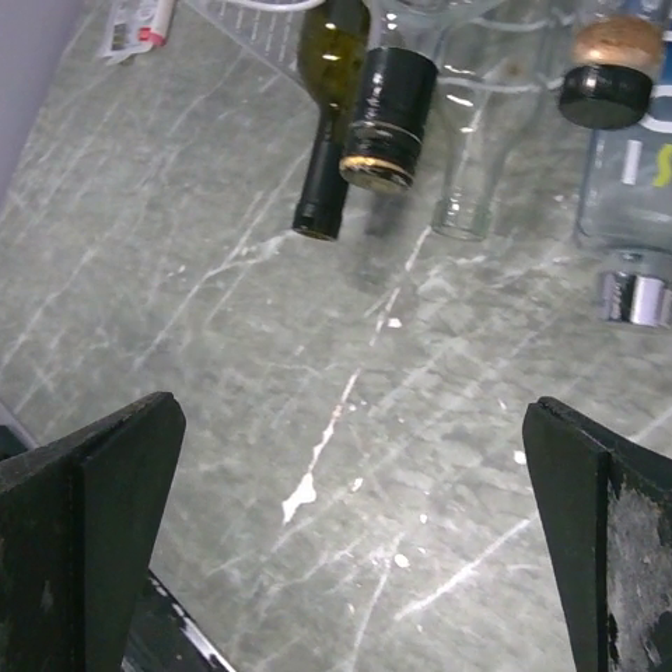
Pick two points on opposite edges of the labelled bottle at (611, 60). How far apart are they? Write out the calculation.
Actual size ≈ 2.7 cm
Edge pixels: (571, 52), (659, 70)
Apparent size = sqrt((659 - 571)^2 + (70 - 52)^2) = 90 px
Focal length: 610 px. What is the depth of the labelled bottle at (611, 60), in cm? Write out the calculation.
Depth = focal length * actual size / apparent size = 610 * 2.7 / 90 = 18.3 cm
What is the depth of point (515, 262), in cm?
34.7
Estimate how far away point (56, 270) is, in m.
0.582
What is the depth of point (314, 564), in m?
0.385
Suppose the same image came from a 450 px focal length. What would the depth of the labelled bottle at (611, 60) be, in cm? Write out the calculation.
Depth = focal length * actual size / apparent size = 450 * 2.7 / 90 = 13.5 cm
